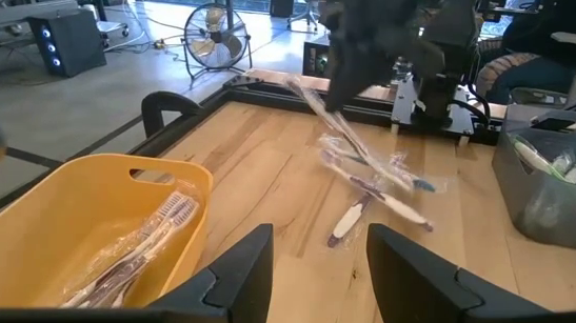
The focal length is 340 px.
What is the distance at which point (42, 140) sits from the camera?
222.7 centimetres

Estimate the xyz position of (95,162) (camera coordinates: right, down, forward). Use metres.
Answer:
(-0.186, 0.001, 0.331)

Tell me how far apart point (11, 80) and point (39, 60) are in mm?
577

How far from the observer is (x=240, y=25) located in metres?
3.418

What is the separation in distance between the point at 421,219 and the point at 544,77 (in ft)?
5.781

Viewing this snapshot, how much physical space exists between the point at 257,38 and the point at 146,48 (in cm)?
130.2

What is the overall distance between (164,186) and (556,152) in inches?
19.92

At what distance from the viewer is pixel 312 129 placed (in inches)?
22.08

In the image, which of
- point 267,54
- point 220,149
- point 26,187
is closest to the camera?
point 220,149

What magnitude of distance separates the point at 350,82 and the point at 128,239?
254 millimetres

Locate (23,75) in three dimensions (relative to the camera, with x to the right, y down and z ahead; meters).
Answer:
(-2.468, -0.804, 3.232)

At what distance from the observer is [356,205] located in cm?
39.4

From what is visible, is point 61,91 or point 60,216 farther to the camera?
point 61,91

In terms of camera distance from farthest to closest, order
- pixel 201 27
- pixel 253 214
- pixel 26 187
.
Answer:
pixel 201 27, pixel 26 187, pixel 253 214

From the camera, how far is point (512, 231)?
0.365 metres

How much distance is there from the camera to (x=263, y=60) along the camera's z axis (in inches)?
139.88

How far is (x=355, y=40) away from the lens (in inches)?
12.32

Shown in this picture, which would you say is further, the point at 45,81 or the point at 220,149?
the point at 45,81

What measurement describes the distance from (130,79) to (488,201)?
3.376m

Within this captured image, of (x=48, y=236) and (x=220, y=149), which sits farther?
(x=220, y=149)

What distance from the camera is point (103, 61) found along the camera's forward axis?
3.546m

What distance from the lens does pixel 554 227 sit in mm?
338

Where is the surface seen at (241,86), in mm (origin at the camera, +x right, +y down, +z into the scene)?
(-90, -145, 674)
